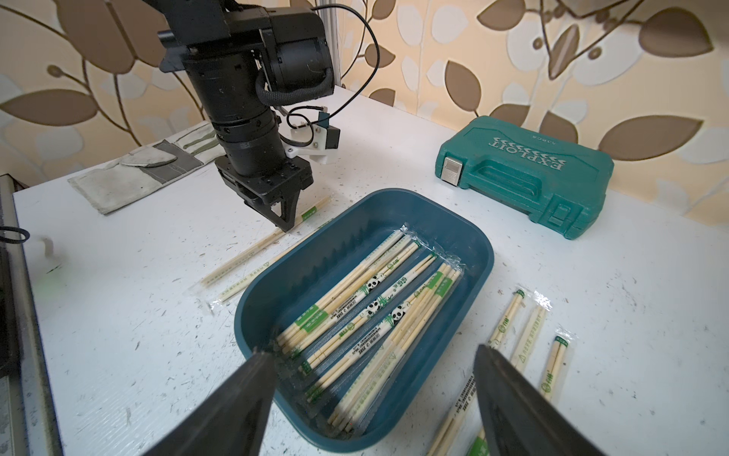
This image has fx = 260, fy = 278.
which way from the green tool case seen at (548, 176) are the jaws in the image, right or left?
Answer: left
Which direction, right or left, would a robot push the green tool case seen at (548, 176) to get it to the smooth plastic tray seen at (302, 276)?
Answer: left
Determine whether the smooth plastic tray seen at (302, 276) is down or up from the green tool case seen at (548, 176) in the image.
Answer: down
